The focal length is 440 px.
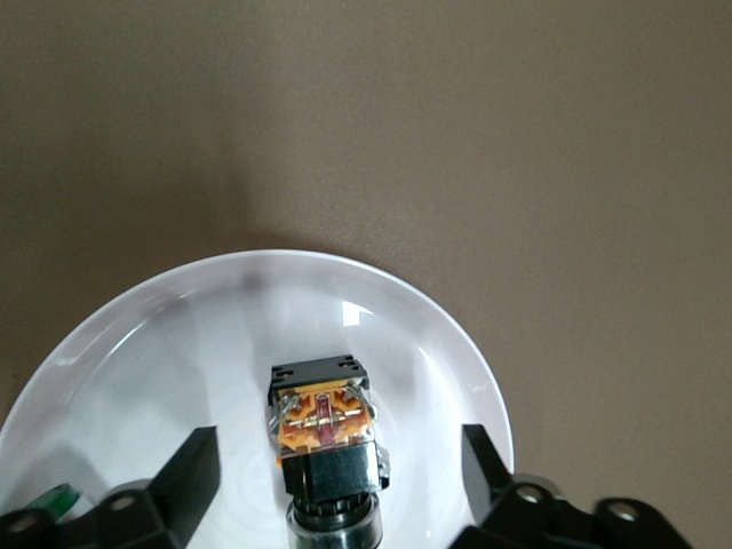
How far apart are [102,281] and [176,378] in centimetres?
4.2

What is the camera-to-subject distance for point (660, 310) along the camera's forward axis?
0.207 m

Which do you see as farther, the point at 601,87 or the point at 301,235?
the point at 601,87

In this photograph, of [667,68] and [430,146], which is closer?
[430,146]

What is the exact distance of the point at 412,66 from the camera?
0.169 metres

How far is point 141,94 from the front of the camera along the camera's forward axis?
14.9 cm

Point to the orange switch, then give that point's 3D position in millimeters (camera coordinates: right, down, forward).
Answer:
(323, 420), at (-15, 48, 147)

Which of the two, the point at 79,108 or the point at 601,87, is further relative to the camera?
the point at 601,87

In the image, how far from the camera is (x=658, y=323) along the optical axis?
0.680 ft

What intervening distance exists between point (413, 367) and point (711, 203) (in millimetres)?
164

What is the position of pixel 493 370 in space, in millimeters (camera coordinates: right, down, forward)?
(54, 40, 191)

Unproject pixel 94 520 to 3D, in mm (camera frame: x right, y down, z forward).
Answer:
(-62, 56, 100)

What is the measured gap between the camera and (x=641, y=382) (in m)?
0.208

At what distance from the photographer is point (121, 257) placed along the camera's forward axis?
0.153 meters

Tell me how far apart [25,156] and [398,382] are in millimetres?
152

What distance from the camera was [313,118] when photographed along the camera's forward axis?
0.534ft

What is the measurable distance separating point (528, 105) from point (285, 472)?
0.553ft

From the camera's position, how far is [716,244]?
21.0 cm
